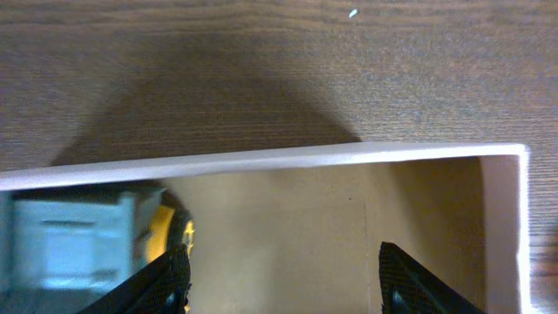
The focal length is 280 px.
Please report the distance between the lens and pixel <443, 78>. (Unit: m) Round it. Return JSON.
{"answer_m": 0.18}
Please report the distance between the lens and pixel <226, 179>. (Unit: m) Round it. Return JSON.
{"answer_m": 0.17}
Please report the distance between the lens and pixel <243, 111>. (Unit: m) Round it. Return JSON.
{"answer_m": 0.17}
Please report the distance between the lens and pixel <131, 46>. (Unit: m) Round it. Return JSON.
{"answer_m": 0.16}
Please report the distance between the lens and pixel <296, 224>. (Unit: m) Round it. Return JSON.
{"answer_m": 0.17}
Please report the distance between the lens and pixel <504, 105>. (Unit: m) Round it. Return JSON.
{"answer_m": 0.18}
